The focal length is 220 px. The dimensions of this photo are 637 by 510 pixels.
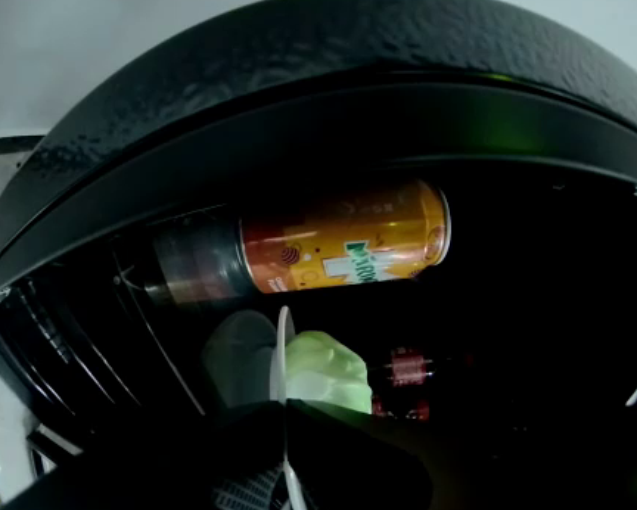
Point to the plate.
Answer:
(279,350)

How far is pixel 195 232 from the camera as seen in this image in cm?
13.5

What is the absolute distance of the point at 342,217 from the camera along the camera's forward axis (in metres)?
0.128

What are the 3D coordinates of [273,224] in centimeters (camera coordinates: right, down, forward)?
(-2.6, -1.8, 12.9)

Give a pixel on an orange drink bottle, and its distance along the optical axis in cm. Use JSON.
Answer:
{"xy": [313, 252], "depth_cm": 13.0}

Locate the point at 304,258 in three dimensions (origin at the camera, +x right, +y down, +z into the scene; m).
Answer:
(-0.008, 0.002, 0.132)

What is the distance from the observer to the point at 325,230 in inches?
5.05

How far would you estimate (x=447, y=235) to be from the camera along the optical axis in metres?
0.127

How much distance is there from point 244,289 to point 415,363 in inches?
9.38

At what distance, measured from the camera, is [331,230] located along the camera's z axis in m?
0.128

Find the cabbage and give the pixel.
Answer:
[326,369]

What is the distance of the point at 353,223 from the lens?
0.128 metres

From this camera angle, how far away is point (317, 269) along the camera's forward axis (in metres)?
0.135

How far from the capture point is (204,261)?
0.445 ft
